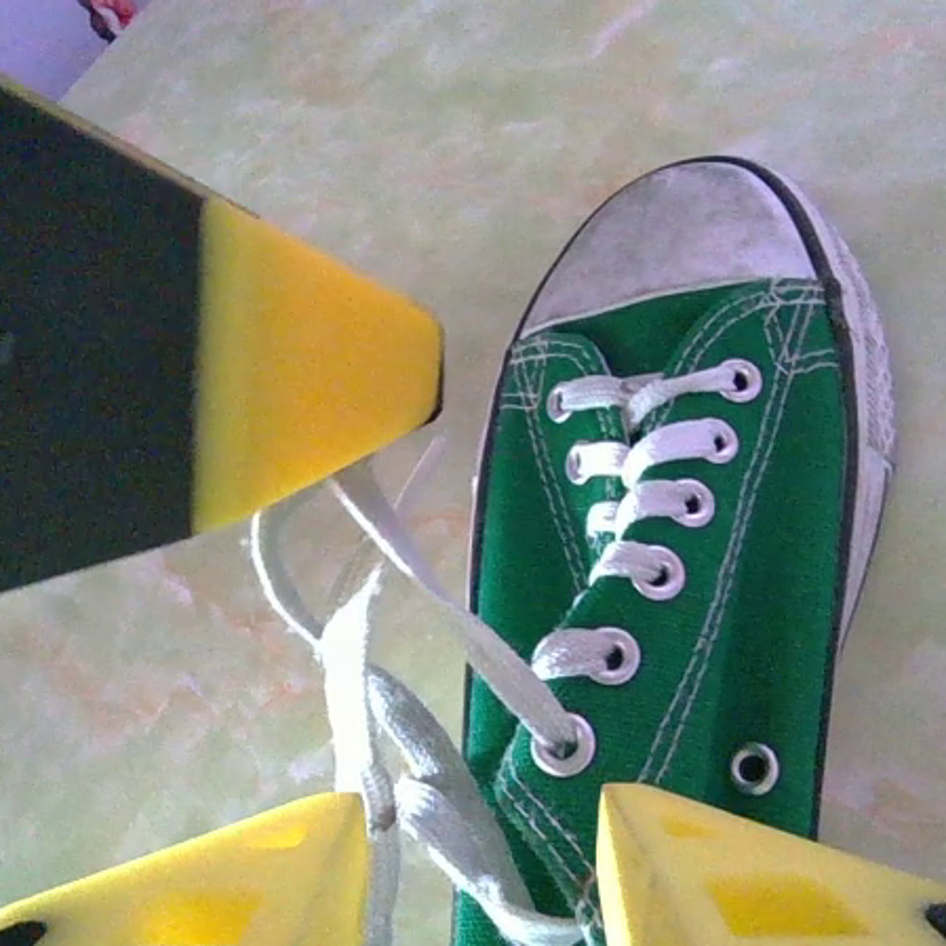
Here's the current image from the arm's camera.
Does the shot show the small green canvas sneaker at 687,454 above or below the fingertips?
Above
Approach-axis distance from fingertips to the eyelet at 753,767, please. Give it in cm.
3.4 cm
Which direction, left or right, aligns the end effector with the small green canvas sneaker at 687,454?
Right
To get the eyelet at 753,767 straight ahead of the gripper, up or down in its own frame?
Down
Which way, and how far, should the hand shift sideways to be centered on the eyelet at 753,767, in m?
0.045 m right
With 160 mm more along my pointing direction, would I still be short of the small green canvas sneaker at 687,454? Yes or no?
No
